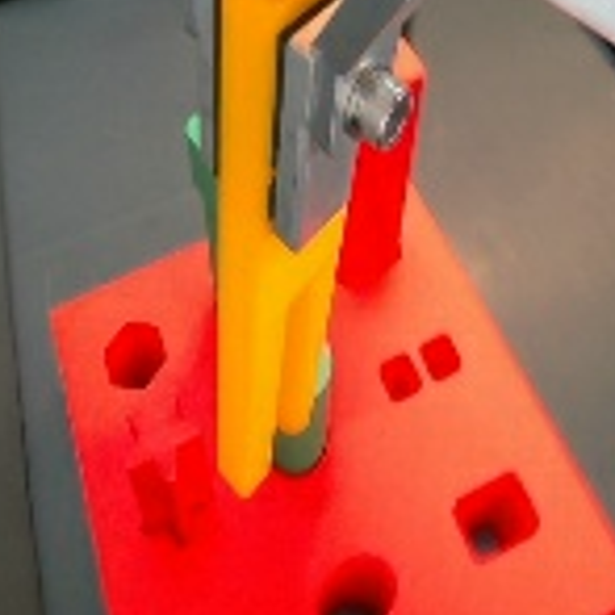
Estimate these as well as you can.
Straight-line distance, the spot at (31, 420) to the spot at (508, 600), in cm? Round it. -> 28
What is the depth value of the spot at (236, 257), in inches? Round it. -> 6
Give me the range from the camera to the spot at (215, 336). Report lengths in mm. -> 368
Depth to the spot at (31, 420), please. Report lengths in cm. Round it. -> 39
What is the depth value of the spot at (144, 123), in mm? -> 518
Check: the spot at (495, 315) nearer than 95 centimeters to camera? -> yep
